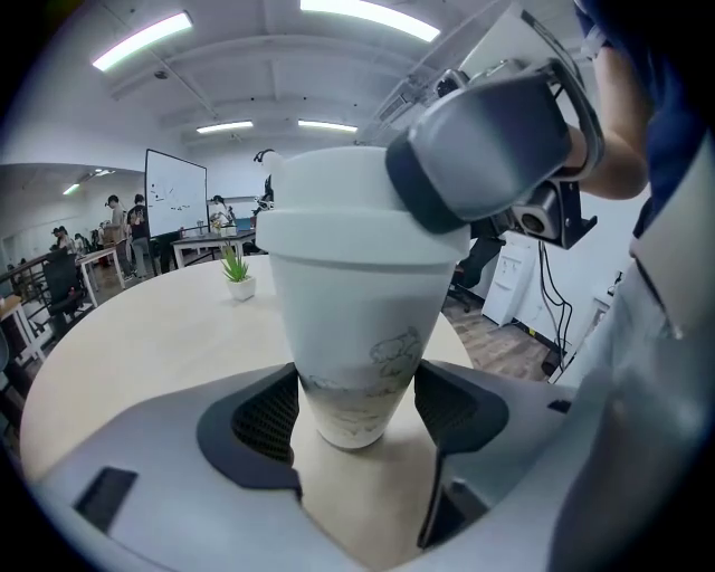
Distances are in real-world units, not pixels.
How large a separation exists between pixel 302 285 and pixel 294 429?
0.161m

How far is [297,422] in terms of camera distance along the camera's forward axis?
0.421ft

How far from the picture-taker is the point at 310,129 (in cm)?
335.8

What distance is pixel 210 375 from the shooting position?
15.5 cm

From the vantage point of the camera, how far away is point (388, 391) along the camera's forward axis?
2.52 inches

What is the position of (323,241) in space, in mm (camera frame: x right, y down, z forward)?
(-7, -9, 36)

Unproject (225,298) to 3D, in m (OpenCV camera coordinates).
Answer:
(-0.306, 0.036, 0.334)

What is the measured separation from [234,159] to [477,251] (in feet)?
18.383

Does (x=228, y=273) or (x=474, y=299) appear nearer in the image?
(x=228, y=273)

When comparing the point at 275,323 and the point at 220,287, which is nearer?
the point at 275,323

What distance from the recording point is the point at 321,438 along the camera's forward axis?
0.385 feet

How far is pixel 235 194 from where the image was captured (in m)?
3.566

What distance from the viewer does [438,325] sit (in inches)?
11.32

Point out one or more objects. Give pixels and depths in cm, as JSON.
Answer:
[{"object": "bottle", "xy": [351, 313], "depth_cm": 4.3}]

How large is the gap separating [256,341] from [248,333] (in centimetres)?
2.8

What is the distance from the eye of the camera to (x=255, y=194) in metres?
3.755

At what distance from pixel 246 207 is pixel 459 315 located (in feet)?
17.017

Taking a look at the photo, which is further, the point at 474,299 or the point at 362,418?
the point at 474,299
